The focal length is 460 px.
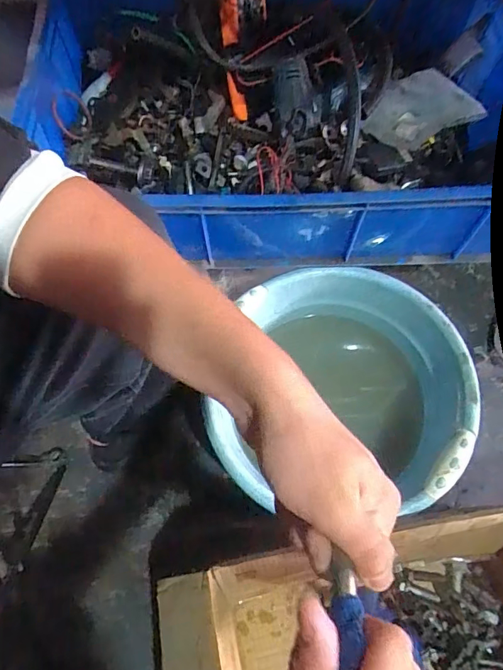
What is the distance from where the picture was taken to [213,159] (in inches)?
28.04

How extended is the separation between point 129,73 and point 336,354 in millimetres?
727

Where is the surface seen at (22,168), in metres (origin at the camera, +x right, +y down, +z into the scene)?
(-0.146, -0.106, 0.295)

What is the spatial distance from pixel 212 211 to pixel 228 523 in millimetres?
477

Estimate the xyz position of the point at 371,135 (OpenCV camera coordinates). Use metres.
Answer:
(0.158, -0.261, 0.604)

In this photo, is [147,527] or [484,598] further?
[147,527]

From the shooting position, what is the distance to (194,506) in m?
0.75

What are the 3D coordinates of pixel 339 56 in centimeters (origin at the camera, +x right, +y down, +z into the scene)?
(12.6, -39.9, 66.0)

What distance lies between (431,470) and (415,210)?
33.3 cm

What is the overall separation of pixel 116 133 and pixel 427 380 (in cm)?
60.6

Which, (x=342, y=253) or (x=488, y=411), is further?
(x=488, y=411)

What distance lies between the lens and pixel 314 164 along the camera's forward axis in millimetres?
637

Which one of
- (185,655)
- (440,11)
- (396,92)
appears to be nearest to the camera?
(185,655)

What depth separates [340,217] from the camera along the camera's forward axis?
584 mm

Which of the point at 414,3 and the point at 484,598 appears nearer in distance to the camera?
the point at 484,598

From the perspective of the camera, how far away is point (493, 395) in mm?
801

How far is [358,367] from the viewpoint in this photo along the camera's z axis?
44.37 inches

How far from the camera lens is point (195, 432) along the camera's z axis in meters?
0.78

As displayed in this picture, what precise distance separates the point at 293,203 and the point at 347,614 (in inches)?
17.53

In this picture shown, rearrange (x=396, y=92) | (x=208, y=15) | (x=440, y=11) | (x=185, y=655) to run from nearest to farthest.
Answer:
(x=185, y=655)
(x=396, y=92)
(x=208, y=15)
(x=440, y=11)

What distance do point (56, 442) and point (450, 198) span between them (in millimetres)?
716

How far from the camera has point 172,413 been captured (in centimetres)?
78.2

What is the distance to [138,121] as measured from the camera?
2.419 ft
